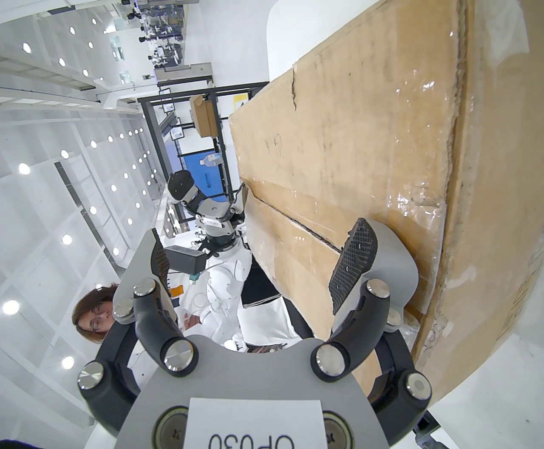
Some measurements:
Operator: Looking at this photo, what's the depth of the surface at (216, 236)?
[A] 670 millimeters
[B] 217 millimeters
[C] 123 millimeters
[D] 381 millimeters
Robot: D
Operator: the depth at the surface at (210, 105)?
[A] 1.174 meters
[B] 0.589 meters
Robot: A
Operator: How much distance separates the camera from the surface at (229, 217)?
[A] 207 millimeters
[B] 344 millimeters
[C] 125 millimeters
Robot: B
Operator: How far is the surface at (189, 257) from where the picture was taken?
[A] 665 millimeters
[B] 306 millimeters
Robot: B
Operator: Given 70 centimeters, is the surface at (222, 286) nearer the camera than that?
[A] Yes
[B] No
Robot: A
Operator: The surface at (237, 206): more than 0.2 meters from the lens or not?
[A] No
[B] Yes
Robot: B
